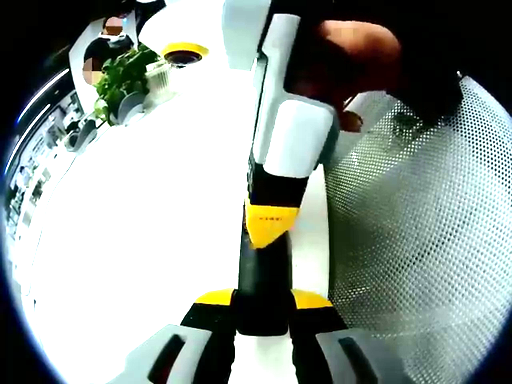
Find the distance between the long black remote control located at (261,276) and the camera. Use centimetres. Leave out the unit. 11.9
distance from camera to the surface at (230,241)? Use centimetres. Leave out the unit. 14.5
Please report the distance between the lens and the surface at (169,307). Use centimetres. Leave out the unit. 10.9
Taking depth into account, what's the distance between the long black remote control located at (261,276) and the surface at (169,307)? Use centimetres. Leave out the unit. 8.7
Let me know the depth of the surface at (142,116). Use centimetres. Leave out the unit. 33.7
